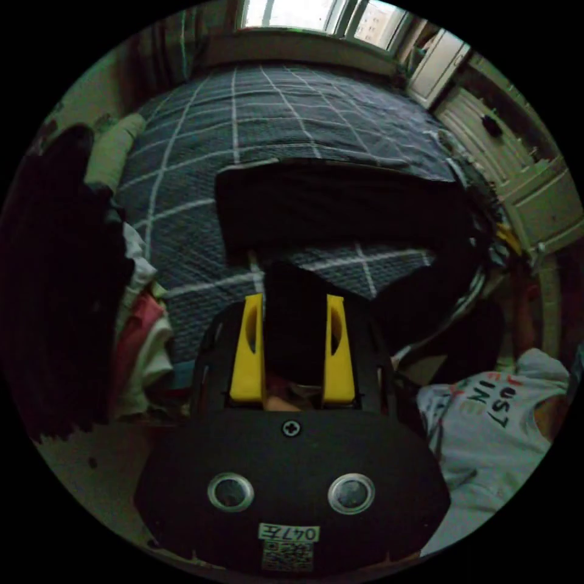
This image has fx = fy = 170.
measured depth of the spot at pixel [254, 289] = 31 cm
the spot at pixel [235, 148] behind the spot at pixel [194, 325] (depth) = 9 cm
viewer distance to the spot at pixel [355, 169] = 40 cm
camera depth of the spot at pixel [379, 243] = 37 cm
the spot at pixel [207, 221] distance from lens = 32 cm
